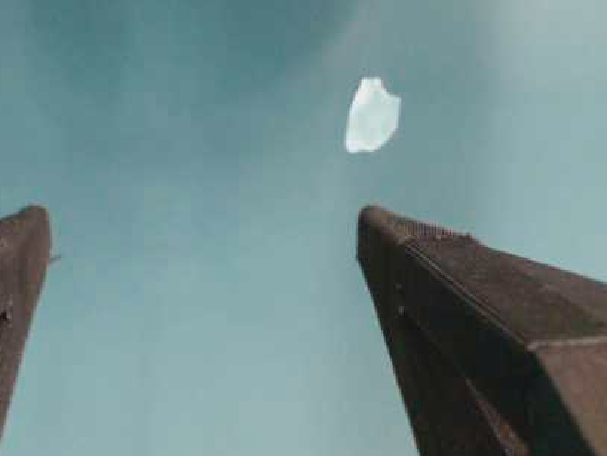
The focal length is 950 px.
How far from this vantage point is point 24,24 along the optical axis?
22.8 cm

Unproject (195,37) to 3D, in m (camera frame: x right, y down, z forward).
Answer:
(-0.027, -0.047, 0.231)

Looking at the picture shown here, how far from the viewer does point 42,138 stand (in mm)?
227

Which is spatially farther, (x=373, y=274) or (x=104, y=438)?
(x=104, y=438)

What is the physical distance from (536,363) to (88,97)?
15.6 cm

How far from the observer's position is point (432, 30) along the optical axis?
23.5 centimetres

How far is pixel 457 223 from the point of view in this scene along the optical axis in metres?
0.234

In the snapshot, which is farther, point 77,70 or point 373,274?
point 77,70

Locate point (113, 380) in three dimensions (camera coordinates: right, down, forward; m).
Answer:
(-0.046, 0.037, 0.227)

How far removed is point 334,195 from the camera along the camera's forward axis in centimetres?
23.2

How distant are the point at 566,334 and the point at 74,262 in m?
0.150

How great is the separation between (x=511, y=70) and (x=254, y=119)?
6.4 cm

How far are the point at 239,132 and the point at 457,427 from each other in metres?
0.115

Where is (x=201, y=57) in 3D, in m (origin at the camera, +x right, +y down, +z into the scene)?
(-0.025, -0.042, 0.231)

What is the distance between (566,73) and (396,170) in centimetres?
4.8

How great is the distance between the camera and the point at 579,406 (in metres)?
0.093

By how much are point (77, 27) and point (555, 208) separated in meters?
0.125

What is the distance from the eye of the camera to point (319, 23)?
0.233 meters

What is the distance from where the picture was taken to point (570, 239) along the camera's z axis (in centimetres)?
23.6

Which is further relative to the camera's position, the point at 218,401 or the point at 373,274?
the point at 218,401

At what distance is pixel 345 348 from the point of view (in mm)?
231
